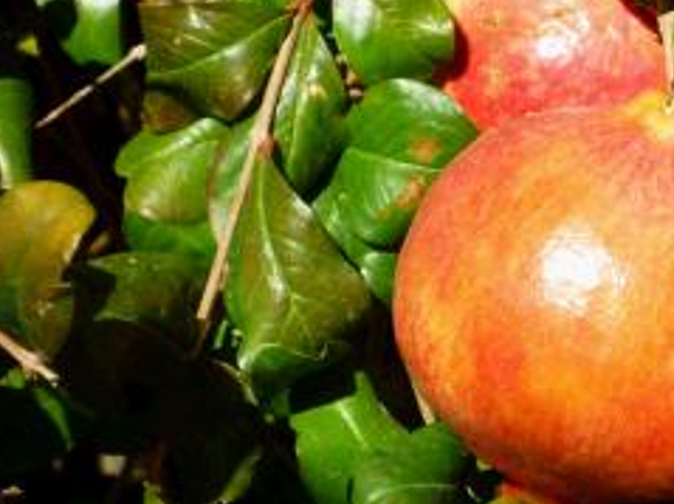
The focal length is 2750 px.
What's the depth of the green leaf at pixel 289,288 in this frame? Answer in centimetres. 53.5 cm
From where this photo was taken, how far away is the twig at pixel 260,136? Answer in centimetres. 55.2 cm
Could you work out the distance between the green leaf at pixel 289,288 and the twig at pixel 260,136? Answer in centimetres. 3.5 cm
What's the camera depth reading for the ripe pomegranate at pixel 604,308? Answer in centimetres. 49.7 cm
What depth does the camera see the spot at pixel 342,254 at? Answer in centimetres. 54.9 cm
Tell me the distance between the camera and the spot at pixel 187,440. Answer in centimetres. 53.5 cm
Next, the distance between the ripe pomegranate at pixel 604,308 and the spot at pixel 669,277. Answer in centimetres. 1.4 cm
